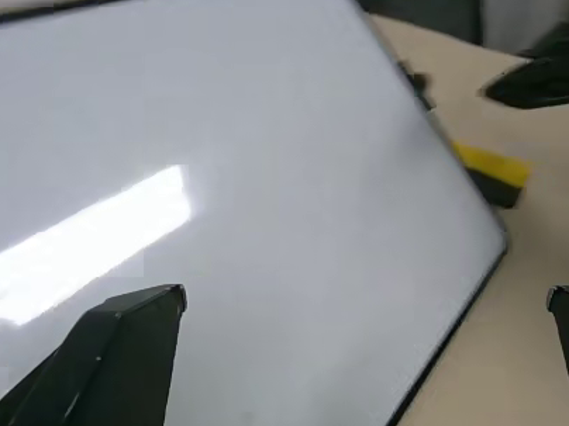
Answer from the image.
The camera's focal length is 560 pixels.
Compare the depth of the surface at <42, 156> and the surface at <209, 76>. Which is farther?

the surface at <209, 76>

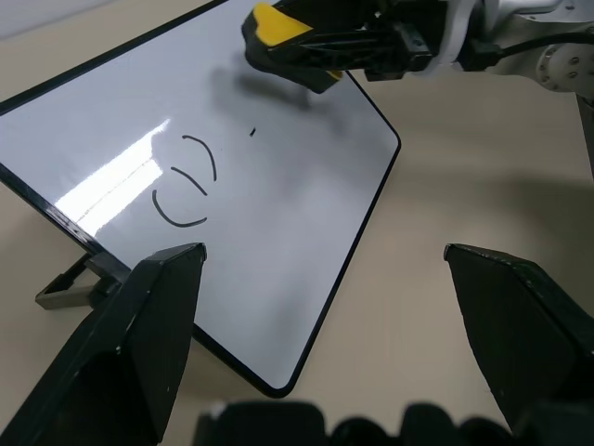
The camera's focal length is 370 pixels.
Compare the depth of the surface at <295, 146> and the surface at <129, 147>. Which is farther?

the surface at <295, 146>

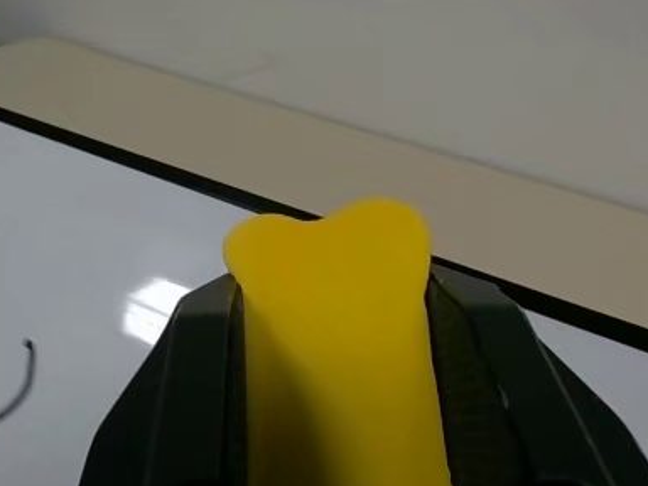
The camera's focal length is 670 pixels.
Compare the depth of the surface at <383, 129> and the surface at <100, 483>. Which is farther?

the surface at <383, 129>

